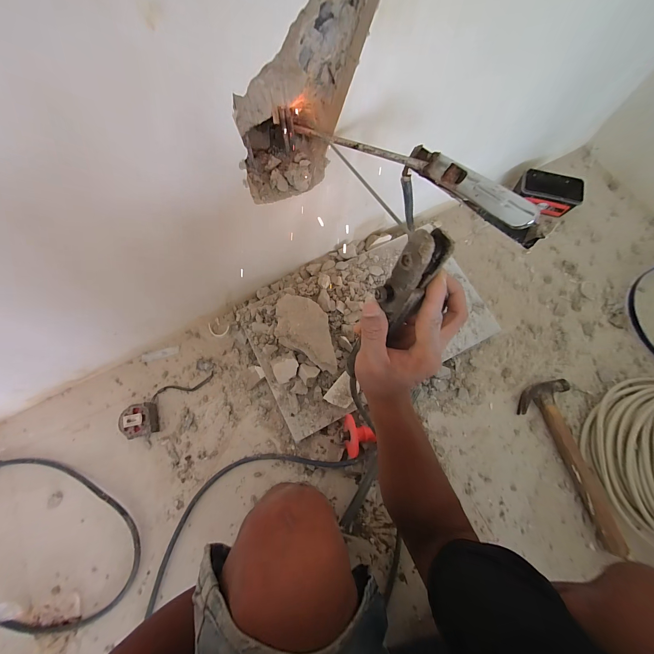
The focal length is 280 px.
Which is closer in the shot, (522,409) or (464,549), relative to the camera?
(464,549)

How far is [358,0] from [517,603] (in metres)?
0.612

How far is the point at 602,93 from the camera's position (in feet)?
2.086

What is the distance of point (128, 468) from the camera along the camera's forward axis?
0.570 m

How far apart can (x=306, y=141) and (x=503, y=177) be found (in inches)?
23.40

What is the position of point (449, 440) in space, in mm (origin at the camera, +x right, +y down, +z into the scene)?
(249, 231, 575)

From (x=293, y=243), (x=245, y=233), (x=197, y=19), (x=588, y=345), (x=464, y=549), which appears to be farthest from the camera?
(x=588, y=345)

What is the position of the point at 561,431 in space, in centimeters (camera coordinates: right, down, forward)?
(46.0, 20.4, 55.3)

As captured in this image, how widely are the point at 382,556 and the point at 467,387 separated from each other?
0.362 metres

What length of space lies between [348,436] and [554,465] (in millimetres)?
409

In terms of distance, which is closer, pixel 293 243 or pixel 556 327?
pixel 293 243

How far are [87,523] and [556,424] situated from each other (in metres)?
0.935

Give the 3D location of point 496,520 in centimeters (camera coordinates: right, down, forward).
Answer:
(31.9, 36.6, 53.3)

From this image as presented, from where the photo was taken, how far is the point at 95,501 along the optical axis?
55.3 centimetres

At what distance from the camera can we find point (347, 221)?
57.5 centimetres

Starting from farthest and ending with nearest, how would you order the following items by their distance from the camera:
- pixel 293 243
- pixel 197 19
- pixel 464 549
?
pixel 293 243, pixel 464 549, pixel 197 19

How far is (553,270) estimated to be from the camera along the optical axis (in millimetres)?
679

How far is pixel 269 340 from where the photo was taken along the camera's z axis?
58.5cm

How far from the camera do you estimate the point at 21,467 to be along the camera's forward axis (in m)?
0.568

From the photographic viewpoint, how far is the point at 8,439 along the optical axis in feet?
1.909

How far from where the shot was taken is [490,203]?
0.857ft

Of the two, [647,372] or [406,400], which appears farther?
[647,372]

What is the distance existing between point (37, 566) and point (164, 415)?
321 mm
